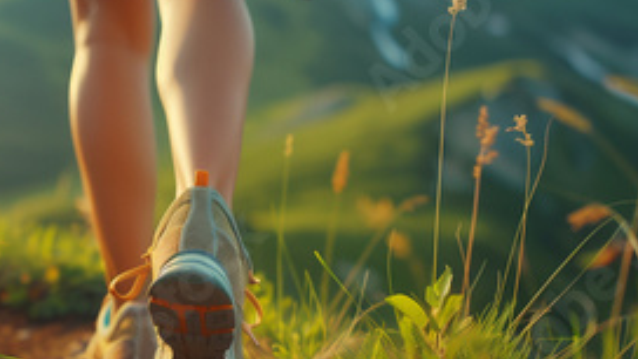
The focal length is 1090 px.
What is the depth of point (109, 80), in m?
1.41
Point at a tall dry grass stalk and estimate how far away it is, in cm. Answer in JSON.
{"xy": [444, 116], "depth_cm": 116.8}
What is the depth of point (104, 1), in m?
1.42
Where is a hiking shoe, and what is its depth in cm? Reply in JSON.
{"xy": [198, 315], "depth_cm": 108.6}
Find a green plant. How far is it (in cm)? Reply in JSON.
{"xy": [430, 320], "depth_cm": 107.5}
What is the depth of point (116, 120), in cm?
140.3
